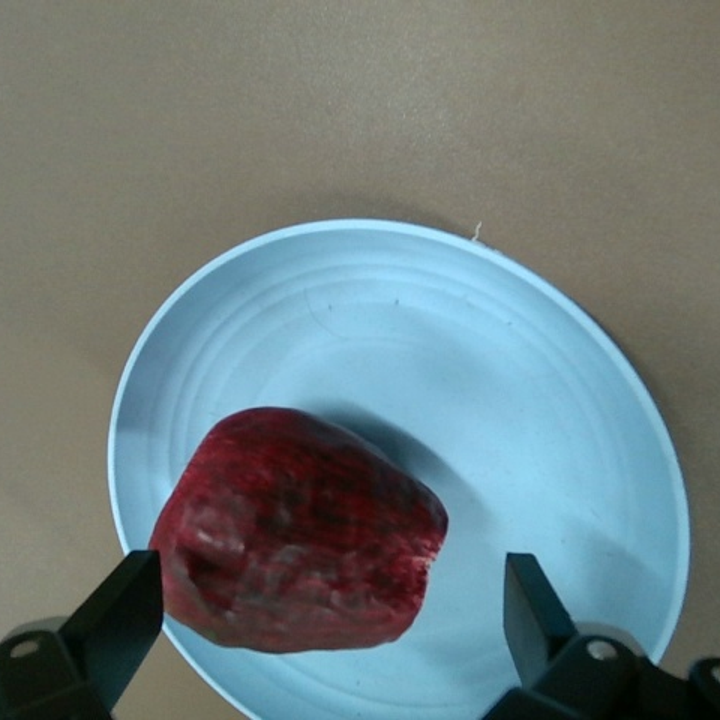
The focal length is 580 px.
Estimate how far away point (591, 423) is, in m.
0.176
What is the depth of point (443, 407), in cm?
19.7
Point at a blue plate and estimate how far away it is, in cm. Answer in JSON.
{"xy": [543, 390], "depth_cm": 18.1}
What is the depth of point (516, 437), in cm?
19.0
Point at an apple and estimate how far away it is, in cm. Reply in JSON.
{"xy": [297, 525], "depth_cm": 14.8}
